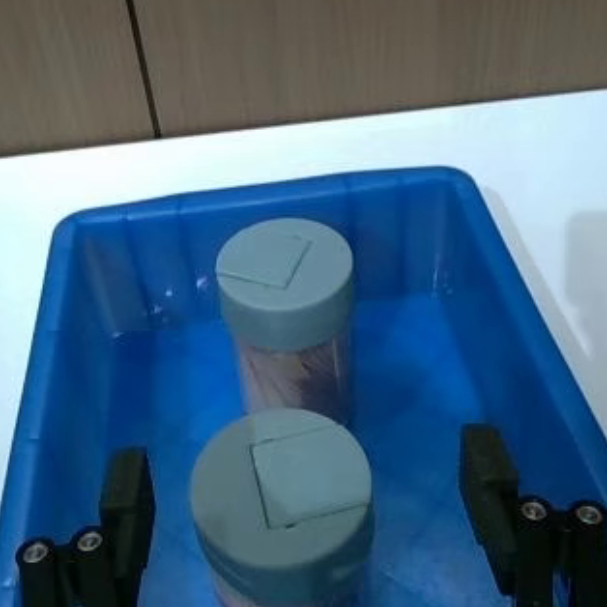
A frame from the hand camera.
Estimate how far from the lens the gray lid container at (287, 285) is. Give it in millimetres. 257 millimeters.
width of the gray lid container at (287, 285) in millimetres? 45 millimeters.
